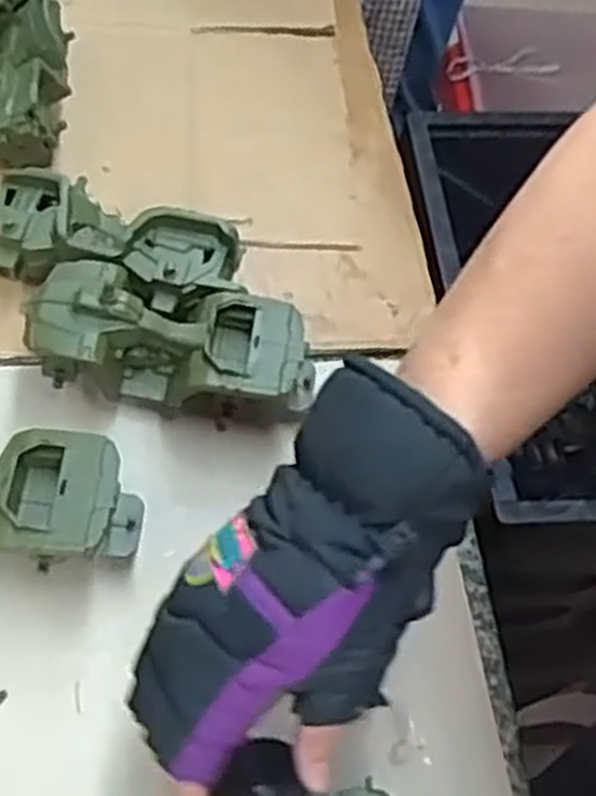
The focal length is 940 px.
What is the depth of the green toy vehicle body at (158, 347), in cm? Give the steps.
Opposite edges: (25, 310), (315, 375)
Physical size ≈ 19.5 cm
Size in the image = √((315 - 25)² + (375 - 310)²) = 297 px
Distance from the camera = focal length × physical size / size in the image = 940 × 19.5 / 297 = 61.7 cm
